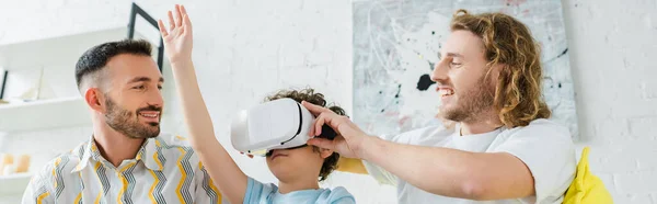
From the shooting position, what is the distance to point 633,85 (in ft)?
6.59

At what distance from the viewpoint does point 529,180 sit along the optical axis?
110 centimetres

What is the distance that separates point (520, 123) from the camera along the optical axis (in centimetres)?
128

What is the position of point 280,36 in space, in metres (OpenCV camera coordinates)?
(-0.19, -0.27, 2.42)

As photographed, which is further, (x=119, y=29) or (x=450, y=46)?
(x=119, y=29)

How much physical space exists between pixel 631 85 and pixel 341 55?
1.03 meters

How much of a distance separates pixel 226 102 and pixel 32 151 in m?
0.93

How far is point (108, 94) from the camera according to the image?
5.59ft

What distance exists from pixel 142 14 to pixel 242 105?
553 mm

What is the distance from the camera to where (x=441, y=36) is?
220 centimetres

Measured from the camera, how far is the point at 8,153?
2.60m

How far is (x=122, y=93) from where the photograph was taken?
1679 mm

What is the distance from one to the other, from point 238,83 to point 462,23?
121 cm

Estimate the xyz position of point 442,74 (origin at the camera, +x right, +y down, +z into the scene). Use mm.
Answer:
(260, -63, 1345)

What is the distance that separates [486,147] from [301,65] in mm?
1139

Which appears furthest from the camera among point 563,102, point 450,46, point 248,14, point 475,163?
point 248,14

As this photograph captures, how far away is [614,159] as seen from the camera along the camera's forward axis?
6.40ft

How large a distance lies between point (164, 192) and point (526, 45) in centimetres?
96

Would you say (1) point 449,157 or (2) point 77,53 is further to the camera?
(2) point 77,53

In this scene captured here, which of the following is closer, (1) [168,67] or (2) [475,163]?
(2) [475,163]

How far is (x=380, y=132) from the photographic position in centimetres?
213

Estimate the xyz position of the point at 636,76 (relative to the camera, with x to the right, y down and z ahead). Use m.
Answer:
(1.05, -0.09, 2.02)

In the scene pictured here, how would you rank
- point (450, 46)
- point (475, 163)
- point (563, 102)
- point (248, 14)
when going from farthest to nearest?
point (248, 14) > point (563, 102) > point (450, 46) > point (475, 163)
